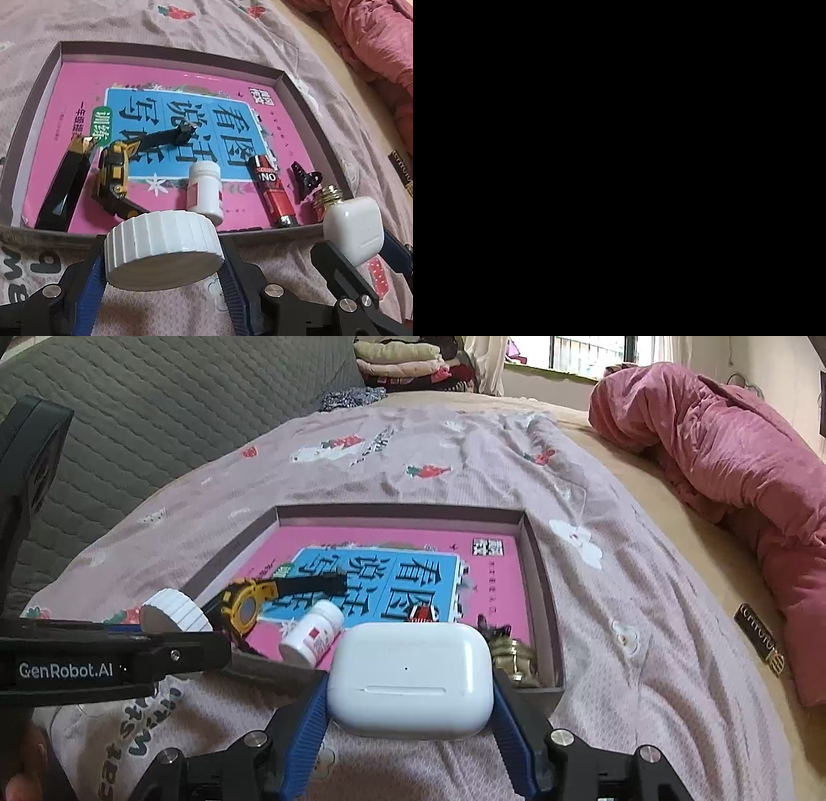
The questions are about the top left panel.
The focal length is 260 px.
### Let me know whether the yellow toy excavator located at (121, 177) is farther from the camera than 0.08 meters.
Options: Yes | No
Yes

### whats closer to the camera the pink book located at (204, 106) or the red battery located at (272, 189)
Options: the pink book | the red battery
the red battery

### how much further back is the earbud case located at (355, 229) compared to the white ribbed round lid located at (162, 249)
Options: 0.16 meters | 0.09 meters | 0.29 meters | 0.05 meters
0.05 meters

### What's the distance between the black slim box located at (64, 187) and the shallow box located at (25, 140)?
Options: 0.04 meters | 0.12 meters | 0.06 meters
0.06 meters

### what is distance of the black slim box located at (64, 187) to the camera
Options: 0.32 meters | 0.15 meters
0.15 meters

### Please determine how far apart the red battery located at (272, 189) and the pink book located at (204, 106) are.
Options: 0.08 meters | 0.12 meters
0.12 meters

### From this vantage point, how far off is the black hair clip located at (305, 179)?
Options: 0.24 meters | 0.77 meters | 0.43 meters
0.24 meters

